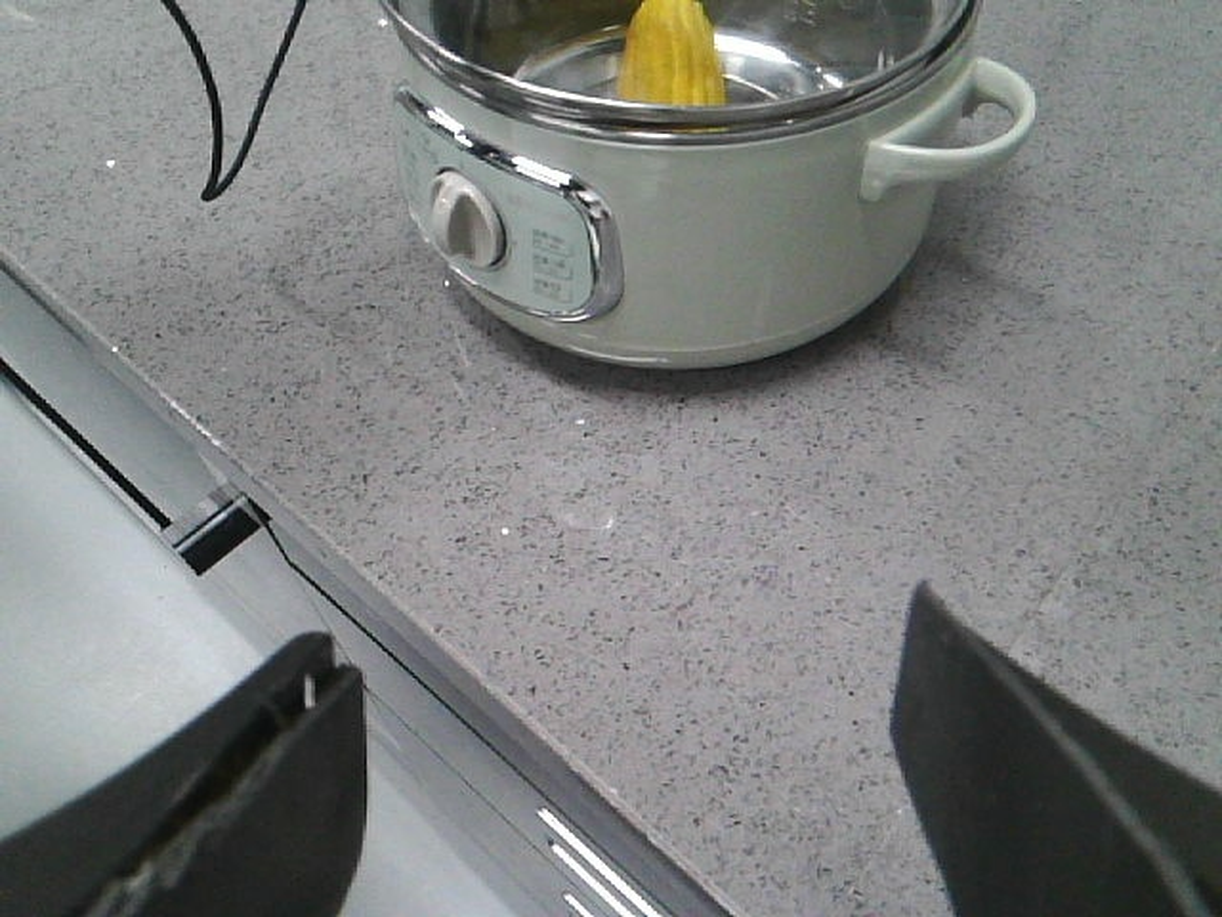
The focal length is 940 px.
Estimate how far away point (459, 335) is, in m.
0.448
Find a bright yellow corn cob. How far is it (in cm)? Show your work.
Location: (673, 65)
Endpoints: (625, 52), (715, 52)
Size in pixels = 715 - 625 = 90 px
True size: about 4.1 cm
Depth = focal length * true size / size in pixels = 940 * 4.1 / 90 = 42.8 cm
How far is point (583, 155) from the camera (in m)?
0.328
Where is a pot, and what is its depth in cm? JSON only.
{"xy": [638, 234], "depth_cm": 34.4}
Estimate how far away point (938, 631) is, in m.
0.106
